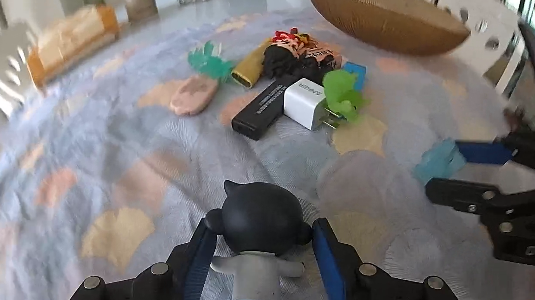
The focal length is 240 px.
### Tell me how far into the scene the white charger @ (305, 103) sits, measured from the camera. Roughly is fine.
6 inches

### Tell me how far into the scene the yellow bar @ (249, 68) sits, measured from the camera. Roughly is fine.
8 inches

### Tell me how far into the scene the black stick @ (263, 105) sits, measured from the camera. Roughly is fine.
7 inches

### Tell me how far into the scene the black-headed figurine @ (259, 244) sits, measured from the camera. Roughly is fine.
4 inches

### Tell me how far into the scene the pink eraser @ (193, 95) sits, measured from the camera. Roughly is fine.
8 inches

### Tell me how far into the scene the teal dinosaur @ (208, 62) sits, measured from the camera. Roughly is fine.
8 inches

